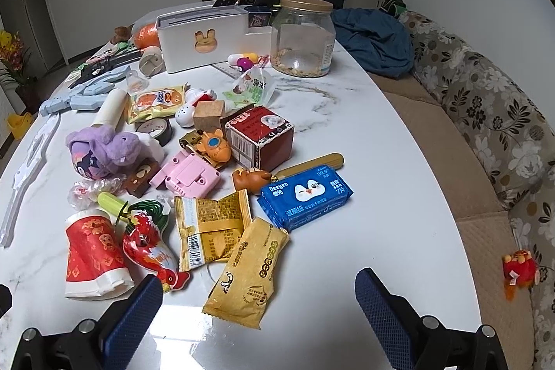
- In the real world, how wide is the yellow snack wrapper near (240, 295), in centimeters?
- The yellow snack wrapper near (240, 295): about 4 centimeters.
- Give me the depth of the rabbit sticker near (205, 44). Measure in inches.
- The camera is 14 inches from the rabbit sticker near (205, 44).
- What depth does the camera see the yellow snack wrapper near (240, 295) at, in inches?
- Somewhere near 7 inches.
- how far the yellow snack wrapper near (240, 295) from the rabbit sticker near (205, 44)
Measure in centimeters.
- That's roughly 43 centimeters.
